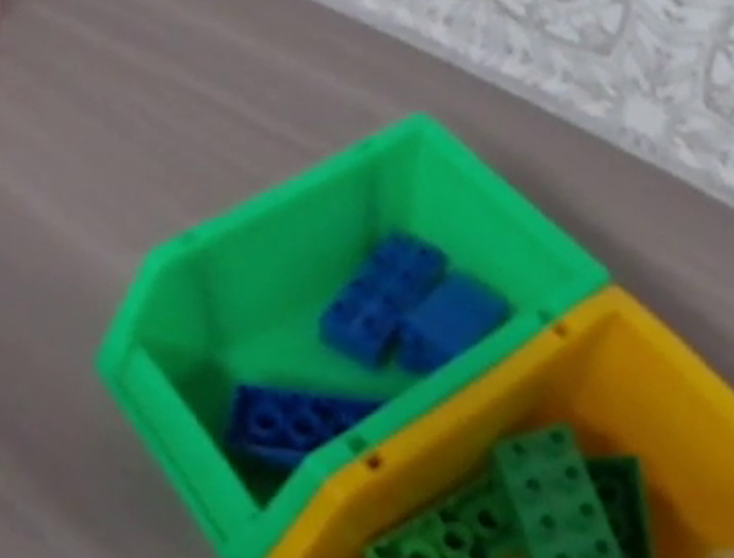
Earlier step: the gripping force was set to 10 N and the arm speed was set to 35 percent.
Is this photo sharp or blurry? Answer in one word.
Blurry
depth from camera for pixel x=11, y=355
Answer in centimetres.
39.5cm
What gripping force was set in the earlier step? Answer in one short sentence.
The gripping force was set to 10 N.
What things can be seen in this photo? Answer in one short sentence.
There are plastic bins holding blue and green toy bricks on a grey-brown surface, with a white patterned area in the corner.
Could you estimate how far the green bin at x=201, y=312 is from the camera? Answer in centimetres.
36.8cm
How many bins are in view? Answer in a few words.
Two bins.
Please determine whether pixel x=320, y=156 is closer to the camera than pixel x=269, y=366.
no
